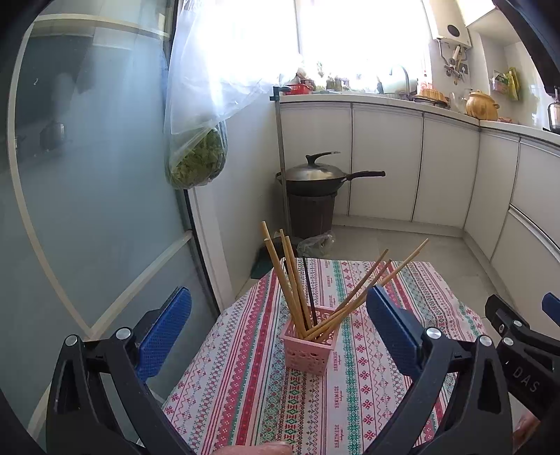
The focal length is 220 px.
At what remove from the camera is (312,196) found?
0.95 meters

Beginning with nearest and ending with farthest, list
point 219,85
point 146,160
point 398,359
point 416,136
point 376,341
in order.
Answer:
point 398,359 → point 219,85 → point 146,160 → point 376,341 → point 416,136

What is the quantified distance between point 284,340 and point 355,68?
1836mm

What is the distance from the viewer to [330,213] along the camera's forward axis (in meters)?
1.04

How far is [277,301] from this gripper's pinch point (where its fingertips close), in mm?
353

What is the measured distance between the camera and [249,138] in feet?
2.63

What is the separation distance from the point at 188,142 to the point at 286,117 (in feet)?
3.31

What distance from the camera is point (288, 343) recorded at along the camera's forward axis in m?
0.27

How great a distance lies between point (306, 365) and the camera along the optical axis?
28.9 centimetres

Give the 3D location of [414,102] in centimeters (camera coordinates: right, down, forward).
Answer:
(69.9, -65.6, 81.8)

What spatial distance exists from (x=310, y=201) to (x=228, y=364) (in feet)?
2.54

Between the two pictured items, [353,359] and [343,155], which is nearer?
[353,359]

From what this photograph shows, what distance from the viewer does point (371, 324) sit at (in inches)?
14.60

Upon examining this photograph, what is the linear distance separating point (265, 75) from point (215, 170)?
0.451 feet

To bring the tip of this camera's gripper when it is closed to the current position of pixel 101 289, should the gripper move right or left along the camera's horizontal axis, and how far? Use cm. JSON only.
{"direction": "left", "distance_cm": 22.1}

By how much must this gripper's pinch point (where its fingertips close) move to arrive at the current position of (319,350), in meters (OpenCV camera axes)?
(0.054, 0.130, 0.124)

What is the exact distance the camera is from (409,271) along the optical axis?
497 mm

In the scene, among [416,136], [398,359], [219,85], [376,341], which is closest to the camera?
[398,359]

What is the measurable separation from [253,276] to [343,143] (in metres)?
0.82

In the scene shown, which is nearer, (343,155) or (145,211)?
(145,211)

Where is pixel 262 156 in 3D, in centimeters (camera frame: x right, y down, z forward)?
(-8.1, -32.9, 94.3)

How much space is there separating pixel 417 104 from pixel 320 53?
102.4 cm

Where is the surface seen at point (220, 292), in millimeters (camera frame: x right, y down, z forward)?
(-139, 148, 474)

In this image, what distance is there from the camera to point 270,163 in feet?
3.48

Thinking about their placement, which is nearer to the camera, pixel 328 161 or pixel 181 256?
pixel 181 256

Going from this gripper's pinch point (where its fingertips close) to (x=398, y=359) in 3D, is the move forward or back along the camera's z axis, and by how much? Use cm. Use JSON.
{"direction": "back", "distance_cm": 6.3}

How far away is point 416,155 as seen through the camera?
0.95m
